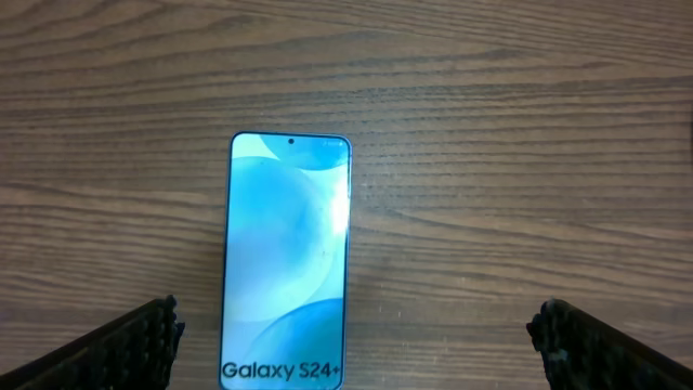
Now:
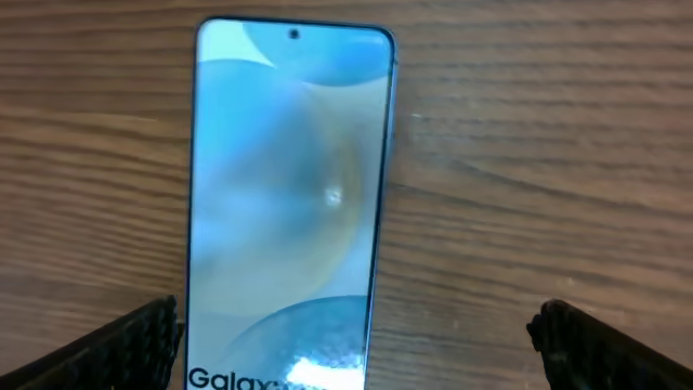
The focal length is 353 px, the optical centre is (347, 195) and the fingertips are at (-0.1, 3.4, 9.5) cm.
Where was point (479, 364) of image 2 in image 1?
[416, 340]
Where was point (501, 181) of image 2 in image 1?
[418, 220]
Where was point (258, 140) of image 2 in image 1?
[271, 205]
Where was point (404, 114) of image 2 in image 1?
[356, 184]
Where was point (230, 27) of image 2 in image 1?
[252, 138]
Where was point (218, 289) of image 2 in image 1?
[244, 304]
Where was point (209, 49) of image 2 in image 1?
[239, 150]
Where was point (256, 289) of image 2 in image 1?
[270, 301]
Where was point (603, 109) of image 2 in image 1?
[467, 177]
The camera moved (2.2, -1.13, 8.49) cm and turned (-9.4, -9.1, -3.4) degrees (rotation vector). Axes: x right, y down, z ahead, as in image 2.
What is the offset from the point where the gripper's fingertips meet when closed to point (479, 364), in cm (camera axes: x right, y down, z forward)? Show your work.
Match in image 1: (416, 340)
Lens distortion: small
Without the rotation = (416, 340) rotated by (9.4, 9.1, 3.4) degrees = (464, 286)
Disparity in y = 286 - 364 = -78 px
Pixels from centre = 286 - 195 = 91 px
Depth = (focal length · move down - pixels from centre · move ahead) / disparity = (353 · (-1.13) - 91 · 8.49) / (-78) = (-398.89 - 772.59) / (-78) = -1171.48 / (-78) = 15.0 cm
Right of the camera = (x - centre x) · depth / focal length = (479 - 347) · 15.0 / 353 = 5.6 cm
Down from the camera = (y - centre y) · depth / focal length = (364 - 195) · 15.0 / 353 = 7.2 cm
Offset = (right, down, depth) - fingertips = (5.6, 7.2, 15.0) - (-0.1, 3.4, 9.5) = (5.7, 3.8, 5.5) cm
If I closed now, would that point be between the fingertips? no
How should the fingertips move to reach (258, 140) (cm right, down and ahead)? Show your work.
Match in image 1: (271, 205)
Lens distortion: small
Without the rotation = (271, 205) rotated by (9.4, 9.1, 3.4) degrees = (329, 144)
Disparity in x = 329 - 258 = 71 px
Pixels from centre = 329 - 347 = -18 px
Depth = (focal length · move right - pixels from centre · move ahead) / disparity = (353 · 2.2 - (-18) · 8.49) / 71 = (776.6 - (-152.82)) / 71 = 929.42 / 71 = 13.1 cm
Right of the camera = (x - centre x) · depth / focal length = (258 - 347) · 13.1 / 353 = -3.3 cm
Down from the camera = (y - centre y) · depth / focal length = (140 - 195) · 13.1 / 353 = -2.0 cm
Offset = (right, down, depth) - fingertips = (-3.3, -2.0, 13.1) - (-0.1, 3.4, 9.5) = (-3.2, -5.4, 3.6) cm
If I closed now, would that point be between the fingertips? no
